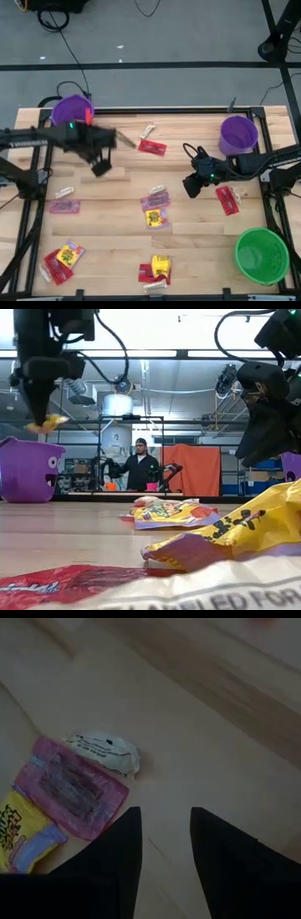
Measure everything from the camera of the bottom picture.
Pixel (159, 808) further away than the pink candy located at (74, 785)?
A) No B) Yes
A)
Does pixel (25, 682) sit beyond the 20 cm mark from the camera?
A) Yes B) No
A)
